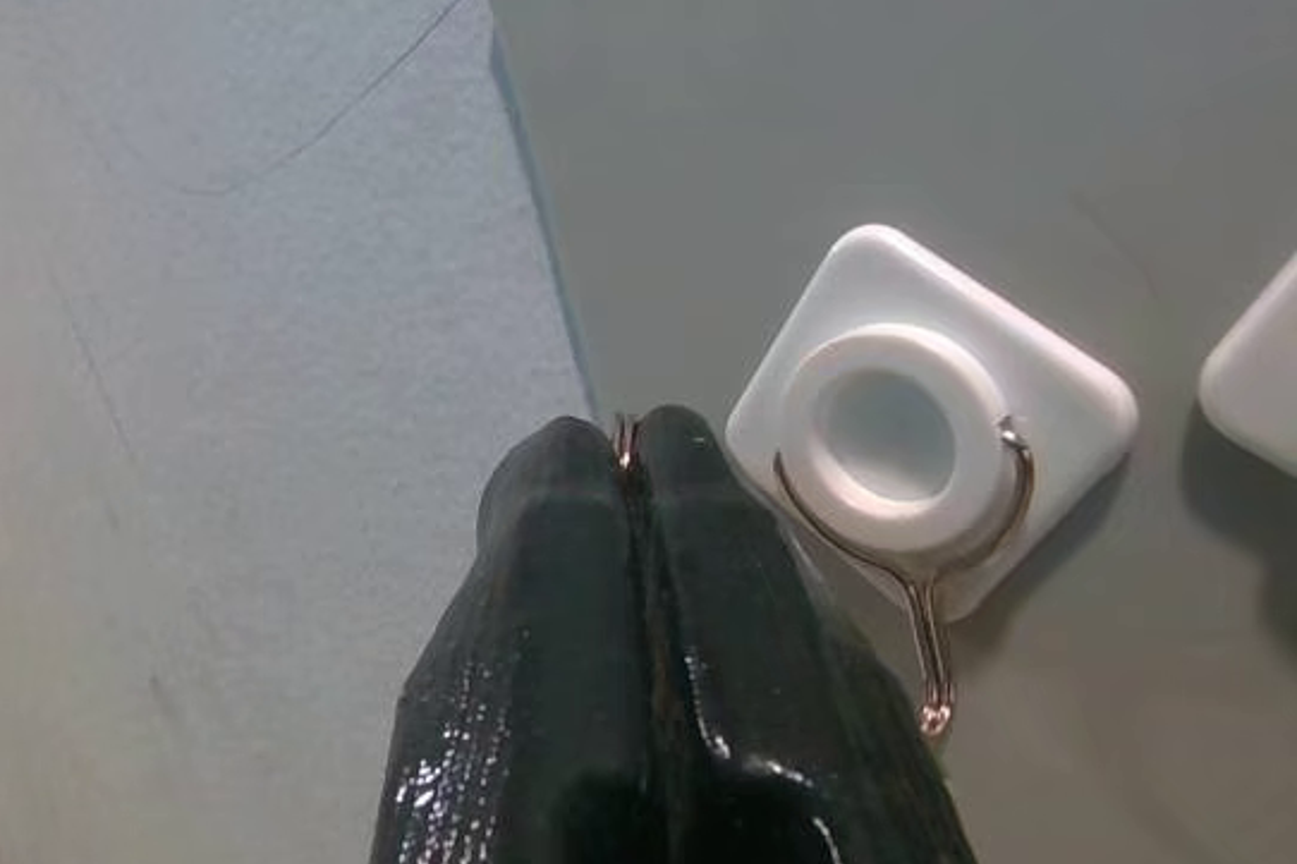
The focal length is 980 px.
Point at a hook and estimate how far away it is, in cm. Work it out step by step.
Location: (910, 532)
Opposite edges: (753, 375), (1024, 556)
Span in the image = sqrt((1024 - 753)^2 + (556 - 375)^2) = 326 px
Real span ≈ 3.9 cm
Depth = focal length * real span / span in the image = 980 * 3.9 / 326 = 11.7 cm
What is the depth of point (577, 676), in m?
0.062
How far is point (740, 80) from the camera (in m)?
0.128
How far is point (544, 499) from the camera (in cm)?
7.8
